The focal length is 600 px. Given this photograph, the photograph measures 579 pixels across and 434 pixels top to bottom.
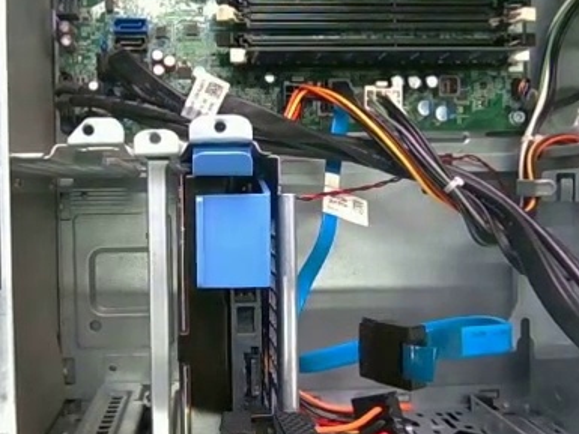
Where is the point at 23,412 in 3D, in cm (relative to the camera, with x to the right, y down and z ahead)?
(-10.1, 7.4, 21.6)

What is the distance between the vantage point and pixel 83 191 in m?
0.306

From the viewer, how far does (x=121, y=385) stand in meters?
0.308

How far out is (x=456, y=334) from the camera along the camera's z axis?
202mm

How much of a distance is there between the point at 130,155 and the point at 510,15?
0.754 feet

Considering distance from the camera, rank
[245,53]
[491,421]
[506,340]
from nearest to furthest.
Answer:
[506,340] → [245,53] → [491,421]

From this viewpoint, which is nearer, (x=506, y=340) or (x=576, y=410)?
(x=506, y=340)

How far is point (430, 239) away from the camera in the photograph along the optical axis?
34.3cm

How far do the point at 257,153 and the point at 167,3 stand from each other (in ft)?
0.539

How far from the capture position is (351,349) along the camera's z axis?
8.75 inches

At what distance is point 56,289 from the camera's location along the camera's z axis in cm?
29.3

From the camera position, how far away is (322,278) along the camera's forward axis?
33.4cm

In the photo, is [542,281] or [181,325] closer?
[181,325]

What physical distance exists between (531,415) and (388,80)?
0.629ft

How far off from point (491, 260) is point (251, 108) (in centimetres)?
18.1

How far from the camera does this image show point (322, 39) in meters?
0.304

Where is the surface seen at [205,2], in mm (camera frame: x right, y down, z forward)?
(-43, -110, 302)
